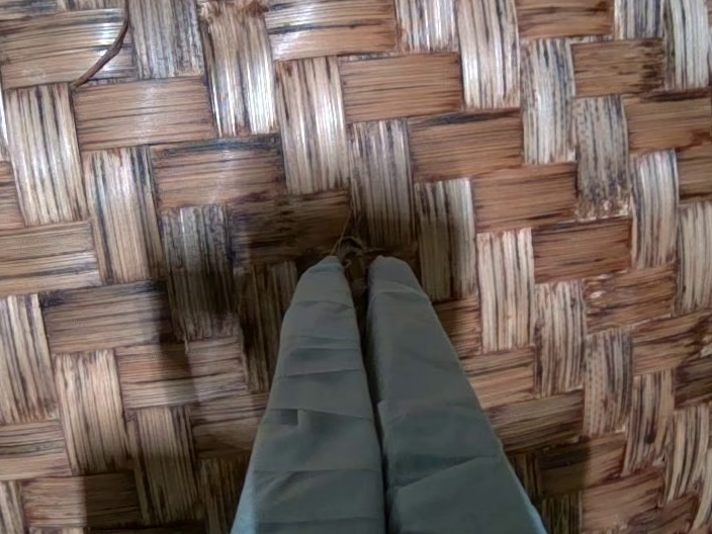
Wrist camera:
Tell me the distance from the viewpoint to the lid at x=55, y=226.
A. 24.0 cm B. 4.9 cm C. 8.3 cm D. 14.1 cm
D
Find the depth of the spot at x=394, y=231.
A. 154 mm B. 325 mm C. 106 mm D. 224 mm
A
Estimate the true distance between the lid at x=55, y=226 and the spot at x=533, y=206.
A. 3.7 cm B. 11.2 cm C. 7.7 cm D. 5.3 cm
B
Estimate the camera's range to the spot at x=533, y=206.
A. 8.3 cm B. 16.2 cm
B
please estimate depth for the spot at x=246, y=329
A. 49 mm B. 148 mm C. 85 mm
B
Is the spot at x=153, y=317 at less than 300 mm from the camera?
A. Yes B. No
A
